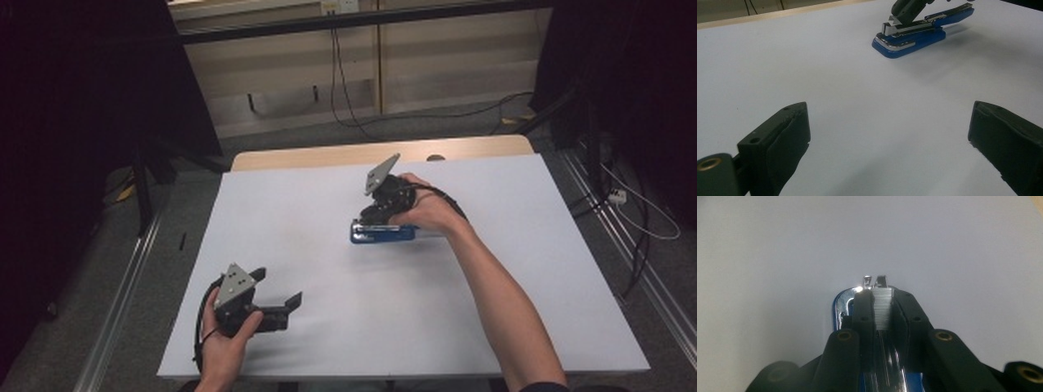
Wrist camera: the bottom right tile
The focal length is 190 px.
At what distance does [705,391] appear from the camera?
121mm

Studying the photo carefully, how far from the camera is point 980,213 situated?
0.694 ft

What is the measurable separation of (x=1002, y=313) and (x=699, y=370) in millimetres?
233

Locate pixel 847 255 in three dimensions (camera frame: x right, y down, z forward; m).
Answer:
(-0.021, -0.035, 0.173)

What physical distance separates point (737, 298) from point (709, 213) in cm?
9.8

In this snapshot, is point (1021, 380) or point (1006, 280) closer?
point (1021, 380)

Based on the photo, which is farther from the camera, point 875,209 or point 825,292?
point 875,209

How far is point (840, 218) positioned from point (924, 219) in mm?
87

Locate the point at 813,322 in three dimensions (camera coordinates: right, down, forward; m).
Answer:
(-0.043, 0.022, 0.145)

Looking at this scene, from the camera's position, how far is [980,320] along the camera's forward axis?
0.527 feet

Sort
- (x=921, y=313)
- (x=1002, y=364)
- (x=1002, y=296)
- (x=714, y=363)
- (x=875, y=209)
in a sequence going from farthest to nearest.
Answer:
(x=875, y=209)
(x=1002, y=296)
(x=1002, y=364)
(x=714, y=363)
(x=921, y=313)

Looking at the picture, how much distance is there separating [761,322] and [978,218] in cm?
23.3

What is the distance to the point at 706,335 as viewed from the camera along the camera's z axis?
0.134 m

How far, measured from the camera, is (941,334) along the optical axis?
0.071 meters

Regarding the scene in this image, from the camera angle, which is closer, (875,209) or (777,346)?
(777,346)

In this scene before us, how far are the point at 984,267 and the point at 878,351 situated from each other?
0.146m

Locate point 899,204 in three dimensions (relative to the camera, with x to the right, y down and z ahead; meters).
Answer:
(0.031, -0.096, 0.204)

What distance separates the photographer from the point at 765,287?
153mm

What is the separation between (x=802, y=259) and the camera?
166mm

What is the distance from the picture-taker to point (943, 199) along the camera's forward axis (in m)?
0.214

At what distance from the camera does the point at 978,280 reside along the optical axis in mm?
176

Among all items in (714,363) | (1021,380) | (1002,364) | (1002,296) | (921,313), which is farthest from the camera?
(1002,296)

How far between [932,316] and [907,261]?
0.054 m
